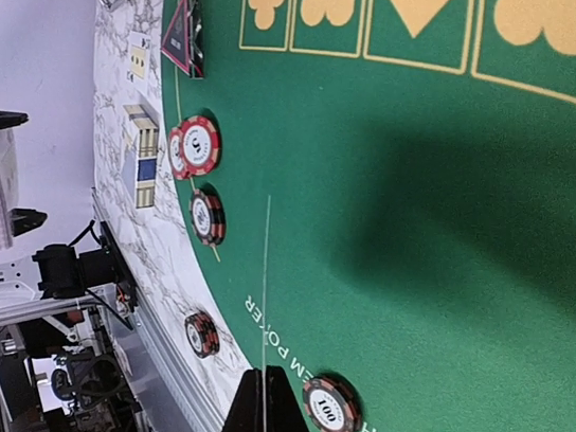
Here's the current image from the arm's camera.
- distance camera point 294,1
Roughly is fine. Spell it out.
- Six inches.
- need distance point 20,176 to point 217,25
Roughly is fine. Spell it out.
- Twenty-five inches.
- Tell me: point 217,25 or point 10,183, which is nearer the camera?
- Point 10,183.
